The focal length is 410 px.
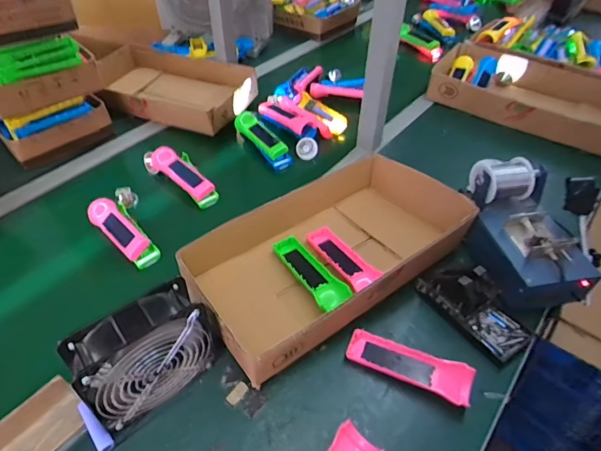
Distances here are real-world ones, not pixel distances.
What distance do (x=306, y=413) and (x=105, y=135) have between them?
0.76m

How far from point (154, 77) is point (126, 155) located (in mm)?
300

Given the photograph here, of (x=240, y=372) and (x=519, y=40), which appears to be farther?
(x=519, y=40)

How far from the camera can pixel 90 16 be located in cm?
200.0

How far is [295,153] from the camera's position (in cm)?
90.1

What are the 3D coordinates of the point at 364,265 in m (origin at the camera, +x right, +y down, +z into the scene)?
(0.097, 0.061, 0.645)

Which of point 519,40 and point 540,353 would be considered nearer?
point 540,353

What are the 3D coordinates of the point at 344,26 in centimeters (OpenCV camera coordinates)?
(15.3, -69.5, 142.1)

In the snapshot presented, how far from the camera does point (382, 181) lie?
0.77 meters

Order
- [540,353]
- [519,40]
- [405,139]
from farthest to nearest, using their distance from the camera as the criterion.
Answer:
1. [519,40]
2. [405,139]
3. [540,353]

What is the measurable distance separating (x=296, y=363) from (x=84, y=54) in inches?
29.02

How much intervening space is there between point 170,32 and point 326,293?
45.38 inches

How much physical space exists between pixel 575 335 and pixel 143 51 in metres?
1.20

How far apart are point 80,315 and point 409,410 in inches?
34.06

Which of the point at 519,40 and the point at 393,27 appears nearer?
the point at 393,27

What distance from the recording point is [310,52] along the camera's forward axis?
1.38m

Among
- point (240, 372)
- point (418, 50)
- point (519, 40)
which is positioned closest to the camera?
point (240, 372)

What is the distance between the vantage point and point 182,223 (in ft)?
3.50

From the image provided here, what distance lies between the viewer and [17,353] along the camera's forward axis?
3.063ft

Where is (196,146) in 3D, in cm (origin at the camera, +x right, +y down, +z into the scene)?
(-25.9, -19.5, 100.0)

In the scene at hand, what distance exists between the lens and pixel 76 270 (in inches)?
40.17

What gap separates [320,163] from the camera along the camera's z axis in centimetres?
95.0

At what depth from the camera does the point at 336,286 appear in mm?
610
